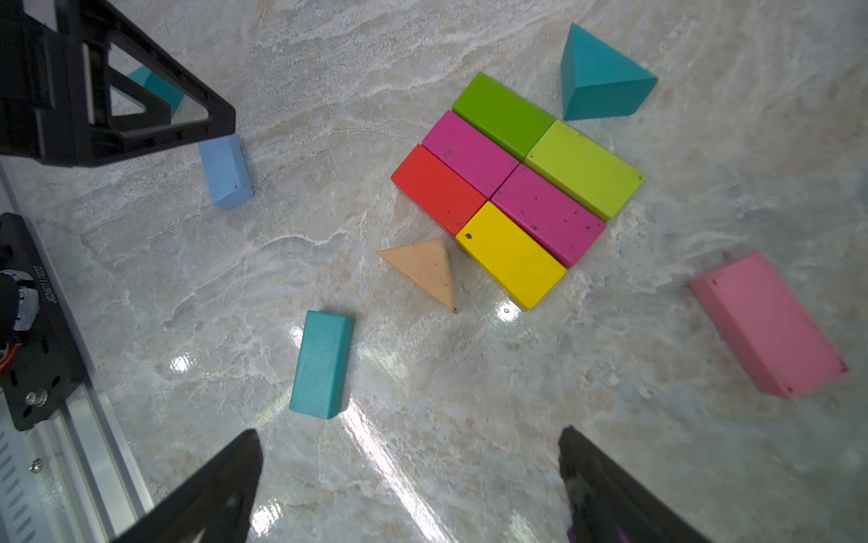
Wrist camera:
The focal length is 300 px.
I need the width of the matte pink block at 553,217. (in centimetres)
~3.1 cm.
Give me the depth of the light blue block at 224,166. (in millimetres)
~239 mm.
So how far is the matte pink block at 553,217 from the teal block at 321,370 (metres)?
~0.168 m.
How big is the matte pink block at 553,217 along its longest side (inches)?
~2.4 in.
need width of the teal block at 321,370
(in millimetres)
~32 mm.
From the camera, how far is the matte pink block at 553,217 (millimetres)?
~179 mm.
